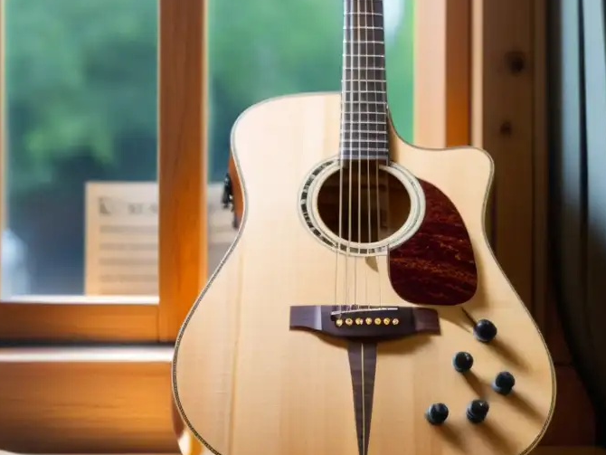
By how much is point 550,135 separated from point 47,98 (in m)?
0.84

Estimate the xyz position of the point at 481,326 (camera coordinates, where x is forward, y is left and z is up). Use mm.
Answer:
(900, -207, -114)

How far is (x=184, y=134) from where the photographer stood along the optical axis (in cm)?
127

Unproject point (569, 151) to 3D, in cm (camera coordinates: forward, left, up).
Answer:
(111, -38, 11)

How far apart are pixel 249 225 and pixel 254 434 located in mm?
259

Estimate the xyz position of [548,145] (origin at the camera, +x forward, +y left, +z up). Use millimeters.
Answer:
(1200, -383, 128)

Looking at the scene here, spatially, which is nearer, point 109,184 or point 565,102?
point 565,102

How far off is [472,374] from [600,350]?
293mm

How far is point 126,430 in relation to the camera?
3.96 feet

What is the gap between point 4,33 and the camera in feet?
4.37

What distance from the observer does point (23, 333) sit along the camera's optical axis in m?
1.31

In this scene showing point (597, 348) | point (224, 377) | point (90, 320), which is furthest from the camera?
point (90, 320)

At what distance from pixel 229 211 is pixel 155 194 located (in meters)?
0.13

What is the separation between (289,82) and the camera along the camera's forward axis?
1.36m

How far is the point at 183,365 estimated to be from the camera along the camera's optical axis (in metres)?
0.89

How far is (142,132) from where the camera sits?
4.46 feet

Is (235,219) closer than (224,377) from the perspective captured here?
No

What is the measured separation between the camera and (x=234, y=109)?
1354 mm

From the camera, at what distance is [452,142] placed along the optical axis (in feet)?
4.05

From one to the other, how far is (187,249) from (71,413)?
31 centimetres

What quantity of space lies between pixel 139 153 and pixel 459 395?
74cm

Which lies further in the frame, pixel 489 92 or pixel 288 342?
pixel 489 92

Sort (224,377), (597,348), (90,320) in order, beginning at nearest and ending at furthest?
(224,377)
(597,348)
(90,320)
